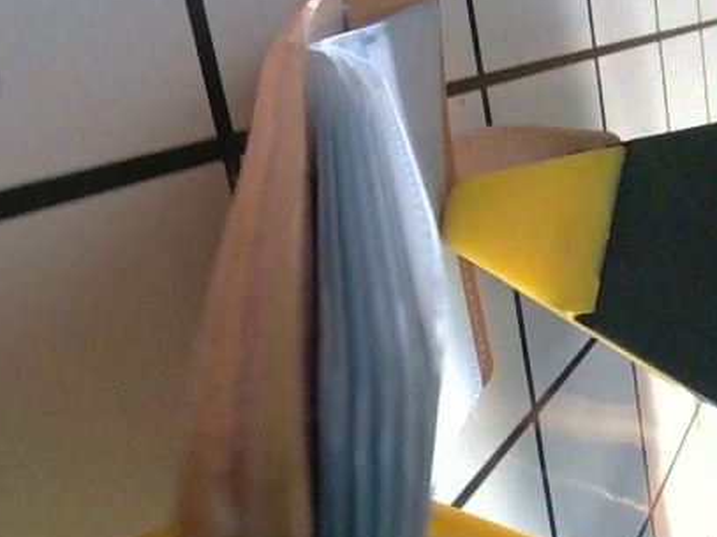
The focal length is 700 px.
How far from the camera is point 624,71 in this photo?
0.988 ft

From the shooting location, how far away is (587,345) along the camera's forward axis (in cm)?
25.6

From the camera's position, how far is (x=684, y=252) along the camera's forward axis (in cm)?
13.3

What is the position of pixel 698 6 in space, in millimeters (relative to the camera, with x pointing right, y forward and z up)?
(199, 422, 154)

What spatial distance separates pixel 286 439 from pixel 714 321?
9.9cm

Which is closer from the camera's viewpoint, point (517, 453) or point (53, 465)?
point (53, 465)

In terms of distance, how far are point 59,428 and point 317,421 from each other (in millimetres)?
46

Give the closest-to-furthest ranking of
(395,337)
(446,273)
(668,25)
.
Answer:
(395,337) < (446,273) < (668,25)

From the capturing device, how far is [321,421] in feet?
0.21

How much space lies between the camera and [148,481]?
10.3 centimetres

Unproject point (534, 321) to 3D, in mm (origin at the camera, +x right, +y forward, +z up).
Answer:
(54, 219, -16)

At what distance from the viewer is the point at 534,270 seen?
14.2 cm

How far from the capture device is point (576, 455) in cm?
24.6

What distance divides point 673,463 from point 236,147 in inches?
12.35

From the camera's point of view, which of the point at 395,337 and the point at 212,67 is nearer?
the point at 395,337

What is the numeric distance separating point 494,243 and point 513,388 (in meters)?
0.07

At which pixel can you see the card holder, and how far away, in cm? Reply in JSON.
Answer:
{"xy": [275, 374], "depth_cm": 6.5}

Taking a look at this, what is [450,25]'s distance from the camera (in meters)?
0.18
